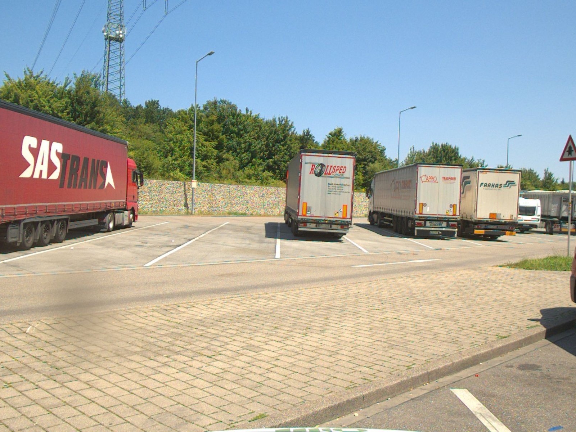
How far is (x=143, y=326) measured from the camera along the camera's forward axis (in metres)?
6.83

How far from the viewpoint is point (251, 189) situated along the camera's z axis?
5378 centimetres

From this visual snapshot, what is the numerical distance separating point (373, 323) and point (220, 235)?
2018 cm

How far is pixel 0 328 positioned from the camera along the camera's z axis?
6.34 metres

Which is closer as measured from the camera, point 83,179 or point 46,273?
point 46,273

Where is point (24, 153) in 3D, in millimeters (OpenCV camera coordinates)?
(-7647, -1735, 16882)

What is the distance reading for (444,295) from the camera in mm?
9907

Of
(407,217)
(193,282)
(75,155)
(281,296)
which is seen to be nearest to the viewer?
(281,296)

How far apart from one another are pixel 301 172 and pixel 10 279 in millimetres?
16267

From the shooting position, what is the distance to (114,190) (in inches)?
1023

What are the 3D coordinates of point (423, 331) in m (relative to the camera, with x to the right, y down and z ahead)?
(1.64, 1.33, 7.06)

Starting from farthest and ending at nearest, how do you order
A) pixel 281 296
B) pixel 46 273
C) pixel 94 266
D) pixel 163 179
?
pixel 163 179
pixel 94 266
pixel 46 273
pixel 281 296

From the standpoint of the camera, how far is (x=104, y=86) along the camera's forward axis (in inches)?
1863

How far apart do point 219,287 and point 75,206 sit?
12.1 meters

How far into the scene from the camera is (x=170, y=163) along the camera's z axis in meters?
50.1

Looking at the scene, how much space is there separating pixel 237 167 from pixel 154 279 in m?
43.8

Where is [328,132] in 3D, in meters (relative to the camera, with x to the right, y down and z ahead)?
(4.97, -9.74, 70.75)

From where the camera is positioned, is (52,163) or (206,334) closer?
(206,334)

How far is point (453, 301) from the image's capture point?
9340 mm

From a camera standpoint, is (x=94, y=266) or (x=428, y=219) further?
(x=428, y=219)

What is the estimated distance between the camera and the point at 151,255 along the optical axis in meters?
17.7

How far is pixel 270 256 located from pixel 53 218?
7.30 metres

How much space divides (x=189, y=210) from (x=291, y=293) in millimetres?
39735
